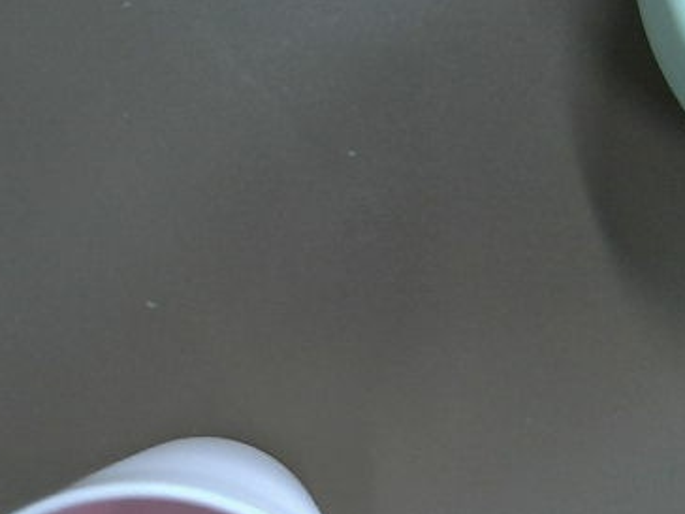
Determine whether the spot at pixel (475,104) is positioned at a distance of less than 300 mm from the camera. yes
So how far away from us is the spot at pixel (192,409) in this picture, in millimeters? 205 mm
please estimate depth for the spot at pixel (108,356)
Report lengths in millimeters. 205 mm
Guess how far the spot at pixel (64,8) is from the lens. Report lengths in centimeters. 20.6 cm
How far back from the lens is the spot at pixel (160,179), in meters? 0.206 m
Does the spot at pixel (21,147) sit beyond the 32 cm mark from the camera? no
